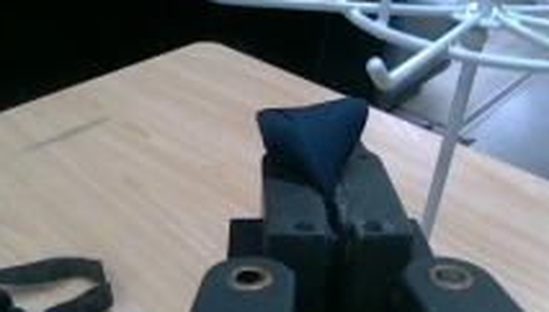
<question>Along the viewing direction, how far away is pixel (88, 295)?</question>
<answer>Around 315 mm</answer>
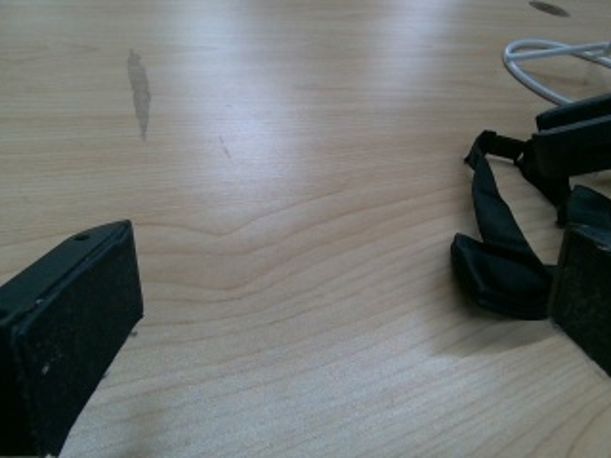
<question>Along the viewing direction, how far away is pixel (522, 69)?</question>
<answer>Around 327 mm</answer>
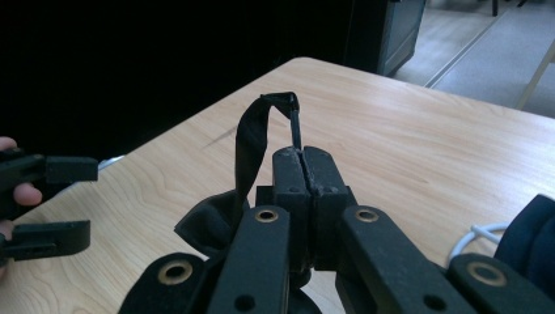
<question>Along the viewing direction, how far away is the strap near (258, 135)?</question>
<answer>Around 130 mm</answer>
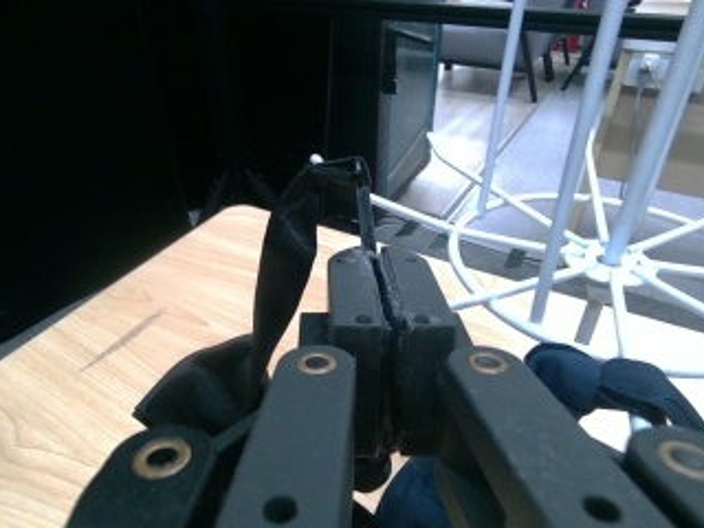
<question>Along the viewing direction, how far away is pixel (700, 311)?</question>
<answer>Around 137 mm</answer>
